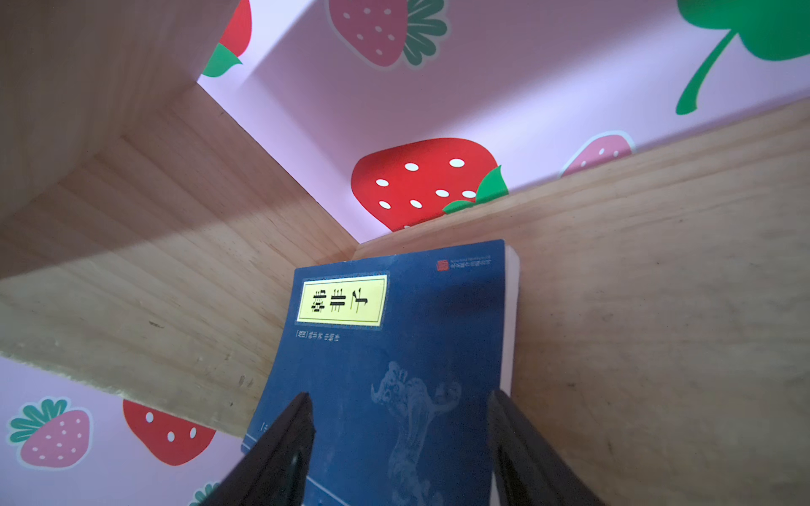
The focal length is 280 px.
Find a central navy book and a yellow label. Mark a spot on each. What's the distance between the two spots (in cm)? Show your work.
Central navy book: at (398, 345), depth ≈ 15.8 cm
Yellow label: at (347, 301), depth ≈ 20.3 cm
Difference across the image ≈ 4.0 cm
Depth difference = 20.3 − 15.8 = 4.5 cm
Distance = √(difference across the image² + depth difference²) = √(4.0² + 4.5²) = 6.0 cm
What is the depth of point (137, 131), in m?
0.200
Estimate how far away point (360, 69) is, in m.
0.259
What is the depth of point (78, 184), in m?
0.174
